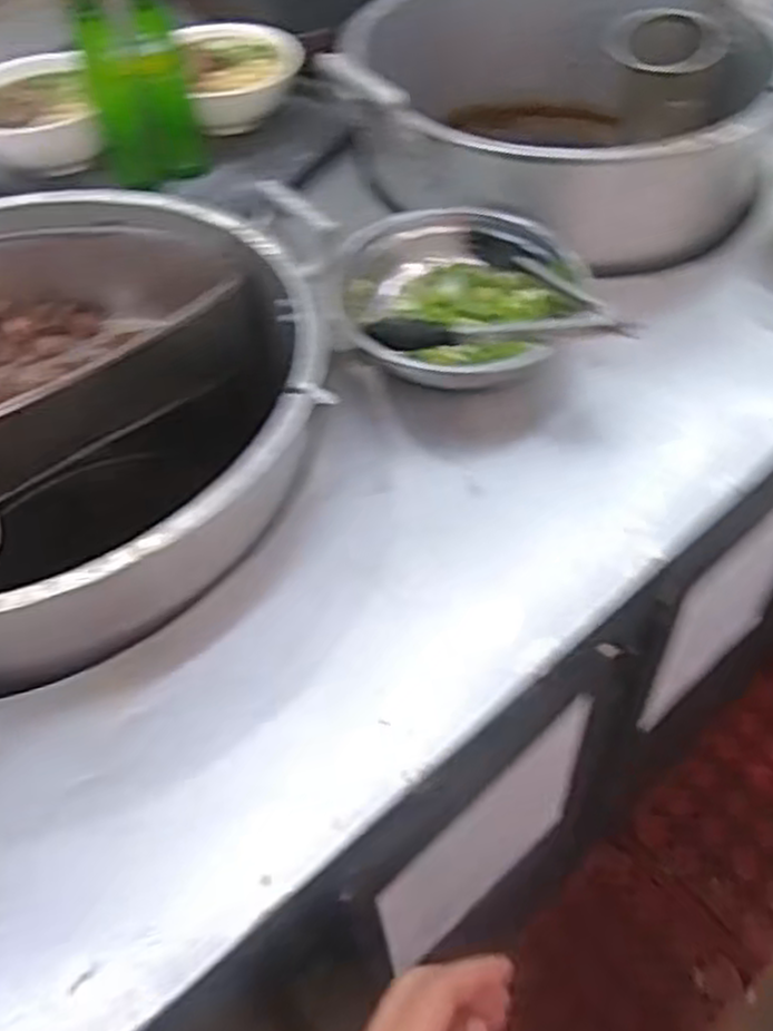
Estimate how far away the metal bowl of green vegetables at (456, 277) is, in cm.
77.5
